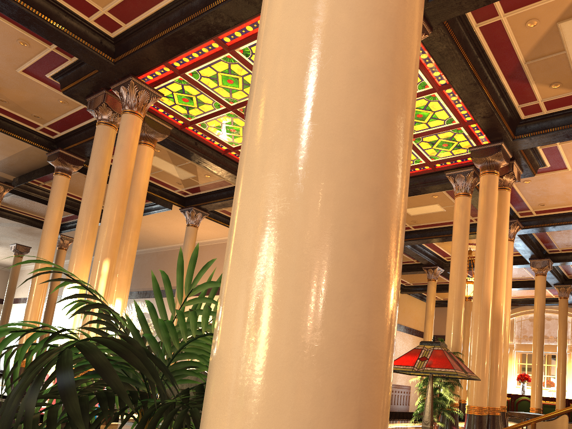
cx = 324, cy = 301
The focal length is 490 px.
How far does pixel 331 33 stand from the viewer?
0.87 meters

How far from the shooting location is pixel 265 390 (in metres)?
0.77

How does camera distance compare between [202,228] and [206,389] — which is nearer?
[206,389]

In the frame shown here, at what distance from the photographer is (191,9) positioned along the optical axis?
684 cm

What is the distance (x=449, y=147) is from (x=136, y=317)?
715 centimetres

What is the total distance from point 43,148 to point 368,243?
13.3 metres

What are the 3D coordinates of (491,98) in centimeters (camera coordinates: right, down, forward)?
(272, -336, 804)

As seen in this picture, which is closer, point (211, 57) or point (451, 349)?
point (211, 57)

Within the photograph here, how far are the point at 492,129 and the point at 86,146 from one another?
8.87m

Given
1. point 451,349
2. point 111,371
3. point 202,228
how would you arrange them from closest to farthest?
point 111,371
point 451,349
point 202,228

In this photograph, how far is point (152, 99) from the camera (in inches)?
340

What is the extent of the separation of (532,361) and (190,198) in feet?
40.1

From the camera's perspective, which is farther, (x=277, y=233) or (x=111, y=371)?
(x=111, y=371)

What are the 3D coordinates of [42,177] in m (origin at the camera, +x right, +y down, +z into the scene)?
(-8.31, -3.63, 14.25)

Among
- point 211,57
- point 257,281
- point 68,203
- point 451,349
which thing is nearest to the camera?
point 257,281

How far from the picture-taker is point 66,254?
994 inches

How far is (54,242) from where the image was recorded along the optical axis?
11.4m

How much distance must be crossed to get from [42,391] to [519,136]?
9594 millimetres

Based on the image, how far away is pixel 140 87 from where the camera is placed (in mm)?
8415

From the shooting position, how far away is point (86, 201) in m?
8.66

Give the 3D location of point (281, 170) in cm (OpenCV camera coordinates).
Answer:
(-8, -23, 84)

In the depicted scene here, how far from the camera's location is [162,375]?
53.6 inches

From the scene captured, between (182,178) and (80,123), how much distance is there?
3.02 metres
